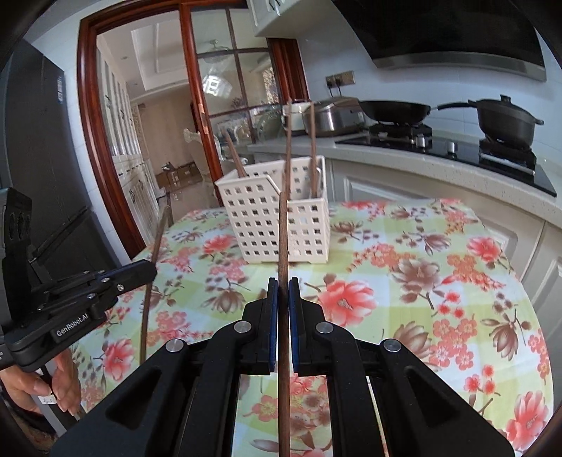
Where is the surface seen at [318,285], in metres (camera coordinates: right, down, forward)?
(0.050, 0.073, 0.291)

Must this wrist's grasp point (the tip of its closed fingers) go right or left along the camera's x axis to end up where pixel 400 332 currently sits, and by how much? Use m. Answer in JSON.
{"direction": "right", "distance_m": 0.129}

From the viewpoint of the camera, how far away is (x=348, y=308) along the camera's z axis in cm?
24.5

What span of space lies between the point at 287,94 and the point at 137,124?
4.35 m

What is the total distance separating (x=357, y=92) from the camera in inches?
42.11

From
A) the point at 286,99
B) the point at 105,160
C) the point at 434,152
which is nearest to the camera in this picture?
the point at 434,152

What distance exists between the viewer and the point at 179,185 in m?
4.76

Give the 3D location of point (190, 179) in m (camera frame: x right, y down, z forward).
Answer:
(-2.285, -1.317, 4.985)

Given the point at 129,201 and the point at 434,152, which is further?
the point at 129,201

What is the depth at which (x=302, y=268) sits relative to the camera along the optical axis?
328 millimetres

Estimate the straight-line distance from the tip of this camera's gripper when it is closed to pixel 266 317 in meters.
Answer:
0.04

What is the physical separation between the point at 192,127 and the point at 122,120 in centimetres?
368.9

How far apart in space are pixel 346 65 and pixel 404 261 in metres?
1.33

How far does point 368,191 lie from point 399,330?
558mm

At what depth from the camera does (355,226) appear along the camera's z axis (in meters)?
0.40

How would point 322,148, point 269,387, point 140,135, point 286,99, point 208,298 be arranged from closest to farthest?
point 269,387
point 208,298
point 322,148
point 286,99
point 140,135

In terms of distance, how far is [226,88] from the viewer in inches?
49.87

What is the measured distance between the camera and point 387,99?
0.93 metres

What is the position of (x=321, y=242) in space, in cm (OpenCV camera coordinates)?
(5.6, 1.4, 31.0)

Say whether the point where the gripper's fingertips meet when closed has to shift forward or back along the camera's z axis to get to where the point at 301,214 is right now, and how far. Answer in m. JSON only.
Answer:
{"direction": "forward", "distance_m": 0.160}

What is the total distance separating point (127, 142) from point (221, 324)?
2743 mm

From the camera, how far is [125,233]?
3.857ft

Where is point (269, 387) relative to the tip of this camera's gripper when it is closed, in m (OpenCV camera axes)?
(-0.014, 0.116, 0.045)

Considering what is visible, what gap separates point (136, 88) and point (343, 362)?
15.944 ft

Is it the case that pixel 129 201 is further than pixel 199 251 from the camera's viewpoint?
Yes

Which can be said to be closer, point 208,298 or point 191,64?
point 208,298

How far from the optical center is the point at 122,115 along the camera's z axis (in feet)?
5.88
